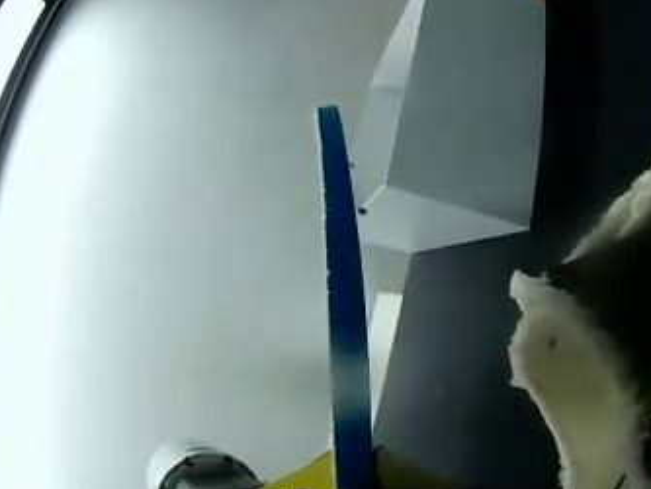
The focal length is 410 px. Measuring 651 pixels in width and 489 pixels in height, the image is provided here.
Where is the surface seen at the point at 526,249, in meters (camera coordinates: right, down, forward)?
(0.181, 0.000, 0.343)

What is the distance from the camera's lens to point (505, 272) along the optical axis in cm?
37.0

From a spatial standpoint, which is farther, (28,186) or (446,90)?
(28,186)

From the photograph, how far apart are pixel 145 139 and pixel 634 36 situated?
1.678m

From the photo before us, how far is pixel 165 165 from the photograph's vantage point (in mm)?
1560

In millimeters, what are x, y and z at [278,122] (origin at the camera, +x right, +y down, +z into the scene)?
(-189, -487, 1586)

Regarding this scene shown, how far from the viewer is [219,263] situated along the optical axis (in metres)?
1.546

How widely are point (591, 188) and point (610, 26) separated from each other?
0.153 metres

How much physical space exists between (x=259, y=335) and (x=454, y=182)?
4.304 feet

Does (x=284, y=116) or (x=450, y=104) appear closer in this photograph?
(x=450, y=104)

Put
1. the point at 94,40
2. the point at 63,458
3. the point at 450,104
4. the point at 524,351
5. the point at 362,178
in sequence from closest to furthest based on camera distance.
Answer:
the point at 524,351
the point at 450,104
the point at 362,178
the point at 63,458
the point at 94,40

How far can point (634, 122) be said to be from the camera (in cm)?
22.0

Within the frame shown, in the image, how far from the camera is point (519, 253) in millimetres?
354

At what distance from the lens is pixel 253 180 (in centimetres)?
157.0

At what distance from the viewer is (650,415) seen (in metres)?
0.076

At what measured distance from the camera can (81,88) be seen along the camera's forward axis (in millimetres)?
1577

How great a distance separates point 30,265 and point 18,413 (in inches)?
27.94
